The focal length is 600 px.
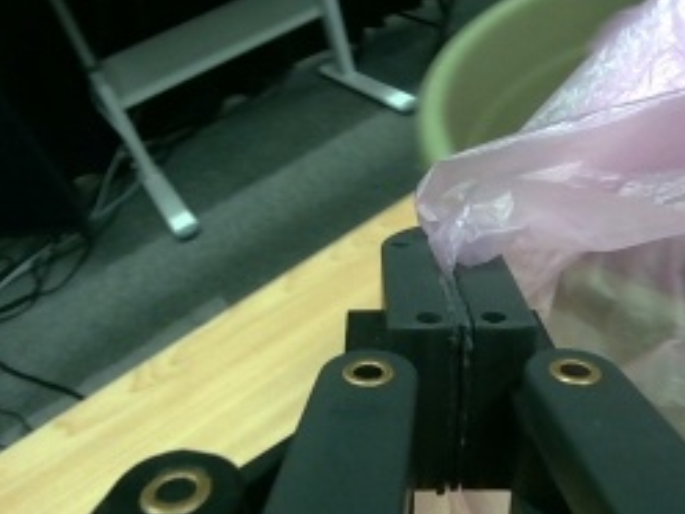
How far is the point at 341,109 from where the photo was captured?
6.599 feet

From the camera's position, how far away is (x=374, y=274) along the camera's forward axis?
0.422m

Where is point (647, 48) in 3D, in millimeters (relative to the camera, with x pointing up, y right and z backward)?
(46, 67, -127)

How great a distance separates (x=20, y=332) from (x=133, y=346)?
1.158 ft

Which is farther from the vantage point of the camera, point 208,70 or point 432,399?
point 208,70

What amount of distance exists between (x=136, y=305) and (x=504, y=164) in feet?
4.987

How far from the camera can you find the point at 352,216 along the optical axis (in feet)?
5.150

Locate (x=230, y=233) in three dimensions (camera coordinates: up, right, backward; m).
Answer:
(0.062, -0.297, -1.644)

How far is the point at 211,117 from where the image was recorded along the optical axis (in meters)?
2.153

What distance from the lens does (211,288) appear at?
1498 mm

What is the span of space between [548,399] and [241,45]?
2009 millimetres

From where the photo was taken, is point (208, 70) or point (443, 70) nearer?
point (443, 70)

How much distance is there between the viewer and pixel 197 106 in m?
2.116

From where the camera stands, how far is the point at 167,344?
4.579ft

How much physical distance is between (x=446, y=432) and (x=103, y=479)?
326mm

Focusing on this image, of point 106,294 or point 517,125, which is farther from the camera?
point 106,294

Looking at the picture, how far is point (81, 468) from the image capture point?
0.363 metres

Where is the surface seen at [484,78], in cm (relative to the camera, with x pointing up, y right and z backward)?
(6.6, 5.3, -21.9)

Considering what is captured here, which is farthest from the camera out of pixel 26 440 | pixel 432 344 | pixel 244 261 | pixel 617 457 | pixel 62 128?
pixel 62 128

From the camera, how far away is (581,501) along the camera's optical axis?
59mm

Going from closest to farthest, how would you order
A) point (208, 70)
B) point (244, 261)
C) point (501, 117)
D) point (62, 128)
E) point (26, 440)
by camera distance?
point (501, 117) < point (26, 440) < point (244, 261) < point (62, 128) < point (208, 70)

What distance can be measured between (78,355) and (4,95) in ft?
1.949

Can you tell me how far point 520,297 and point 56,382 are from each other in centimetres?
149.0
